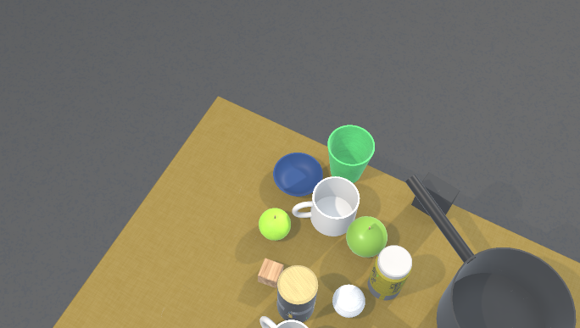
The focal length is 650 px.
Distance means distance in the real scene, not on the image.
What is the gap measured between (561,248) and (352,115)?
87.7cm

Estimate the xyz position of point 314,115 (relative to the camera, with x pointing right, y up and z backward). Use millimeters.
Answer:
(92, 183, -2455)

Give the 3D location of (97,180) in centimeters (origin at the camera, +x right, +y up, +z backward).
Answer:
(-68.9, -5.8, -230.1)

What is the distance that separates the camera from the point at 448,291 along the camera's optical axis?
1074 millimetres

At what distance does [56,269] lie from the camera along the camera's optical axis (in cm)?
213.4

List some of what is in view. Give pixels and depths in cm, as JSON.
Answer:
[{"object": "cup", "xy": [349, 152], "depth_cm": 127.2}, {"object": "can", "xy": [297, 293], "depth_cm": 102.7}, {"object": "mug", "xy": [332, 204], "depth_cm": 123.6}]

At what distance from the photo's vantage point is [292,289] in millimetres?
1031

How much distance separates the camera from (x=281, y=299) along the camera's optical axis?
3.413 feet

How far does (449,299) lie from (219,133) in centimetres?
56.2

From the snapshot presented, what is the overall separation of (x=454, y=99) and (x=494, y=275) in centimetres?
143.0

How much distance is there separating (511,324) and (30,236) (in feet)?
5.431

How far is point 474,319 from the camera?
1.134 metres

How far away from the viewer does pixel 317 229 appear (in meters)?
1.209

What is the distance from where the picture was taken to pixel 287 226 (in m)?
1.171

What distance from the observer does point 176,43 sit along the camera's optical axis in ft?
8.558
